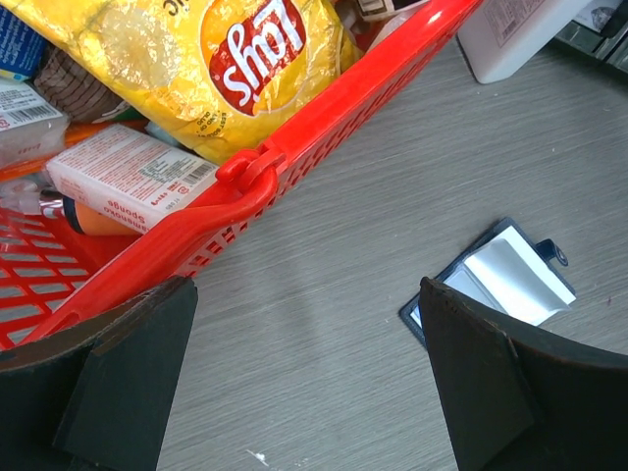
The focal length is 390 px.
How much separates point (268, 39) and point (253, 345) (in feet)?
0.826

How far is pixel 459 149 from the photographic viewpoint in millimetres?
418

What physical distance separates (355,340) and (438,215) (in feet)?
0.507

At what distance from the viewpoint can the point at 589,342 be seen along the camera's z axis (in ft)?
1.300

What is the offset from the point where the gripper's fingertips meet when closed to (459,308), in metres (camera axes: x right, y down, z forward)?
(0.044, 0.002, -0.040)

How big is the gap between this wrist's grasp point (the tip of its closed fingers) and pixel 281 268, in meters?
0.221

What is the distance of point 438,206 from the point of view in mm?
402

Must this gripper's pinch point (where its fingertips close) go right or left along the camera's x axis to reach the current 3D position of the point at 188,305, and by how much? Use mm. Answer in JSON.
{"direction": "left", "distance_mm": 43}

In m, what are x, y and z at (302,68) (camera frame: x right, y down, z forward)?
(-0.009, -0.123, 0.279)

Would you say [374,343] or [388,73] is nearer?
[388,73]

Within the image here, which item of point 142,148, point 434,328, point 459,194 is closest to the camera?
point 434,328

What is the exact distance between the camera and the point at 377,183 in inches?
15.67

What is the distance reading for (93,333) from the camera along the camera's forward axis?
3.48 inches

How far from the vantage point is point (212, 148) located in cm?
27.1

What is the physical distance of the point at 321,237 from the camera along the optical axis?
379 mm

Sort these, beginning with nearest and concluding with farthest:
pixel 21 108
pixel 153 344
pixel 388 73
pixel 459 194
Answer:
pixel 153 344 → pixel 388 73 → pixel 21 108 → pixel 459 194

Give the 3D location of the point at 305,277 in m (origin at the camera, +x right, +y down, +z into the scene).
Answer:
(-0.009, 0.038, 0.370)

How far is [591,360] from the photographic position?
2.54 inches

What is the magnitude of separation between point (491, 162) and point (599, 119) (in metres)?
0.157

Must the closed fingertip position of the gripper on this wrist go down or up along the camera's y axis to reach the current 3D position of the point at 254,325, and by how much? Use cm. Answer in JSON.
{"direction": "down", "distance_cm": 6.2}

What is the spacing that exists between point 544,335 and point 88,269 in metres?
0.338

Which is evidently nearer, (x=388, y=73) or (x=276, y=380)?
(x=388, y=73)

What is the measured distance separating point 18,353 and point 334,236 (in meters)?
0.316

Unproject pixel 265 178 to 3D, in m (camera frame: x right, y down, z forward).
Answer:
(-0.017, -0.021, 0.134)

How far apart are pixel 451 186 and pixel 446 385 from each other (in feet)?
1.059

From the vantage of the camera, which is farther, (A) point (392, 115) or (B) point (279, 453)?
(A) point (392, 115)

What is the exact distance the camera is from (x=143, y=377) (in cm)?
10.3
